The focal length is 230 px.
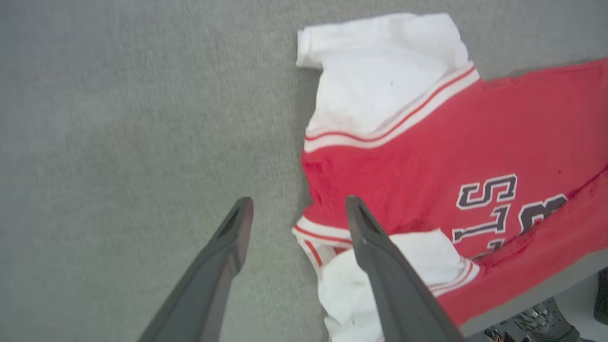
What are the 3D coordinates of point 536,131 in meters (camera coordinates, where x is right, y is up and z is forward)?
(0.235, 0.032, 0.227)

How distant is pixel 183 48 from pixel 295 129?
0.107m

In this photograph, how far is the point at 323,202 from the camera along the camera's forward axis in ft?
0.585

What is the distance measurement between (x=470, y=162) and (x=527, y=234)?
0.099 meters

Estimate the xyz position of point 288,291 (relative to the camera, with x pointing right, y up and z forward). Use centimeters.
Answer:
(-1.3, -10.7, 19.4)

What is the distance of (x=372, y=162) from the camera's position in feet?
0.619

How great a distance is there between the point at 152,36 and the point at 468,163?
28.7cm

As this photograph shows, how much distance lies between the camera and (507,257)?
0.698ft

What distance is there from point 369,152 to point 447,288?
14.1 cm

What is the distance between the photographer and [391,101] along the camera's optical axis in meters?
0.181

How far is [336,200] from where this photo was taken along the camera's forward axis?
0.594ft

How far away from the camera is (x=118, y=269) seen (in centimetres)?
17.1

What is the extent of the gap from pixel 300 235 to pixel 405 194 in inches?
3.77

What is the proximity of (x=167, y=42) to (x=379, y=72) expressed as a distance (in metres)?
0.165

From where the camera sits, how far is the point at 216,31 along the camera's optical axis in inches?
7.15

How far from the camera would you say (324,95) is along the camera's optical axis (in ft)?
0.544

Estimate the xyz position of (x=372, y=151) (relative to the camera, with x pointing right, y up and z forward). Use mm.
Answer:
(54, 9, 183)

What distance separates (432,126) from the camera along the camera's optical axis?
199 millimetres
